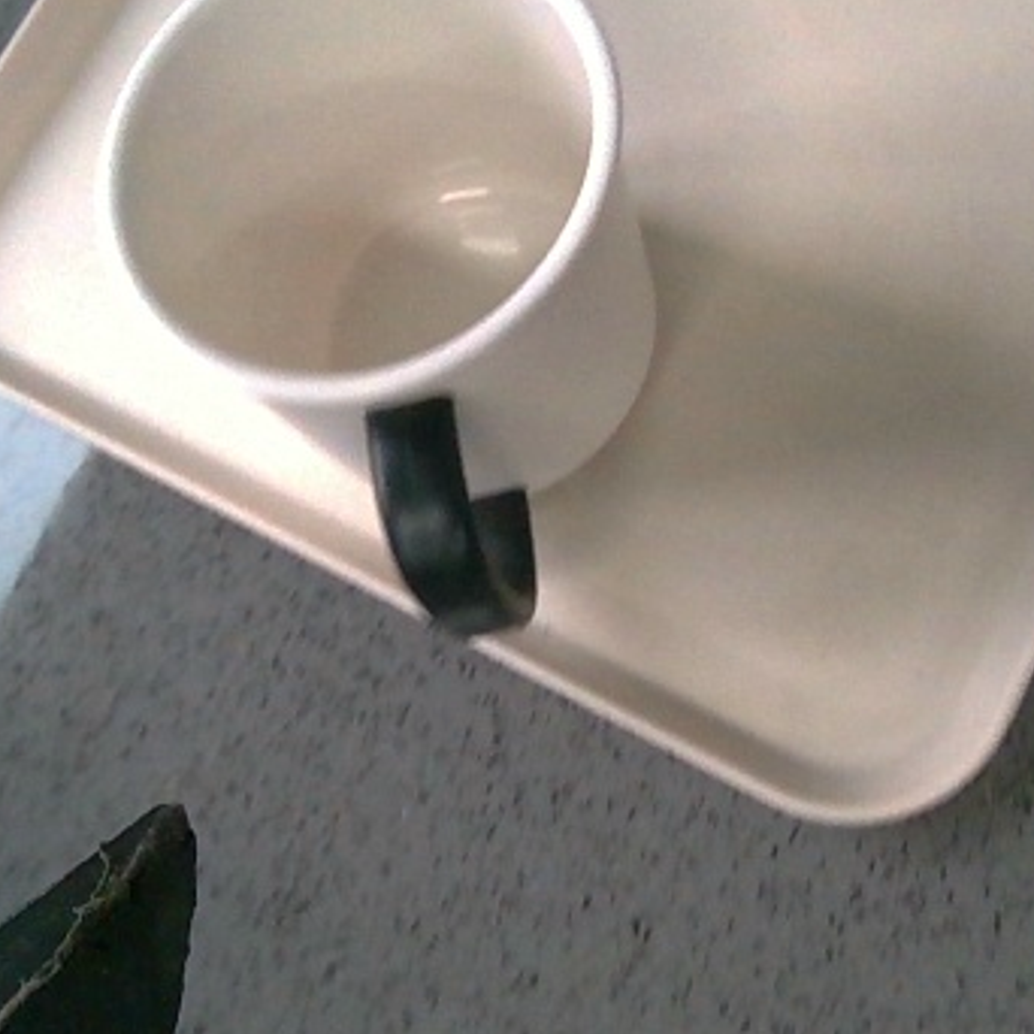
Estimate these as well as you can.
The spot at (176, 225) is 3.0 in above the work surface.
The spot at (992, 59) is 0.0 in above the work surface.
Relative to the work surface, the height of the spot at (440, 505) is 2.8 in.
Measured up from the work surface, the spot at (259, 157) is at 2.5 in.
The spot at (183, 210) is 2.9 in above the work surface.
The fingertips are 6.2 in off the work surface.
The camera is 10.2 in above the work surface.
